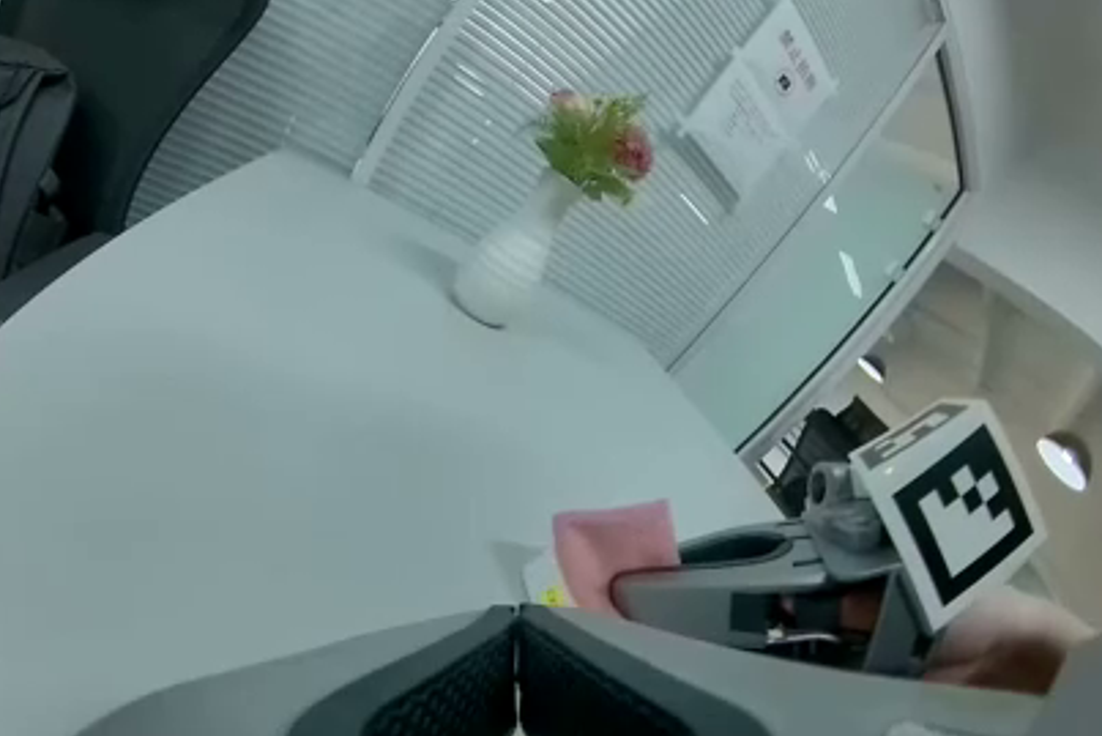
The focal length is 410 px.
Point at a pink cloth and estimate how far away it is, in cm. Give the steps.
Pixel: (613, 540)
Endpoints: (560, 567), (677, 552)
Size in pixels = sqrt((677 - 560)**2 + (567 - 552)**2) = 118 px
True size ~ 6.2 cm
Distance = focal length * true size / size in pixels = 410 * 6.2 / 118 = 21.5 cm
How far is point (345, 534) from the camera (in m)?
0.182
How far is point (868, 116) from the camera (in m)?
0.948
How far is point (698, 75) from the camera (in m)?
0.783
